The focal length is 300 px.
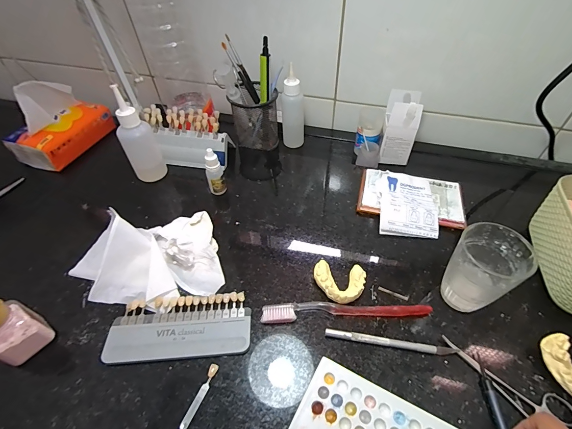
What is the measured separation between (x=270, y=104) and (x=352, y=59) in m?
0.230

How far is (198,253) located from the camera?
1.247ft

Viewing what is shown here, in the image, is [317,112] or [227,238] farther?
[317,112]

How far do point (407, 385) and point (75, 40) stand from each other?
1479 mm

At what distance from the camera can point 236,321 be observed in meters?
0.330

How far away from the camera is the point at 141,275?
0.375m

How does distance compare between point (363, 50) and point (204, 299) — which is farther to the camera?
point (363, 50)

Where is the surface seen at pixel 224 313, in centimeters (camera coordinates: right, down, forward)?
(-6.9, 11.1, 33.9)

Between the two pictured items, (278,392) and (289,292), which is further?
(289,292)

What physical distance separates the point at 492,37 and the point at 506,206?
1.130ft

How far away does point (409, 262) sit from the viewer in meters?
0.381

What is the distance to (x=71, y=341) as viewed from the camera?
0.330 meters

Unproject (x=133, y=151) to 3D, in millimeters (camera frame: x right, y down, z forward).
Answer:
(-226, -94, 461)

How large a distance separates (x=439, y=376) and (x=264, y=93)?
0.468 meters

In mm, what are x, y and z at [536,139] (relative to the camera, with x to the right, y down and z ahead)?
(456, -136, 520)

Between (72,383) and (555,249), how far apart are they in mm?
545

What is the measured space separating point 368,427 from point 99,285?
32.7cm

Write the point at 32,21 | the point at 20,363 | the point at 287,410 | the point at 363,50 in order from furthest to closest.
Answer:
1. the point at 32,21
2. the point at 363,50
3. the point at 20,363
4. the point at 287,410

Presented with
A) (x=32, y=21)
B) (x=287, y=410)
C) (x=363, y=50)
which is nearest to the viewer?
(x=287, y=410)

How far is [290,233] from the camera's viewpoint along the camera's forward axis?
422 mm

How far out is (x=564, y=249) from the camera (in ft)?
1.067

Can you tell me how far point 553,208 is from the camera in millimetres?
353

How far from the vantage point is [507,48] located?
0.507 metres
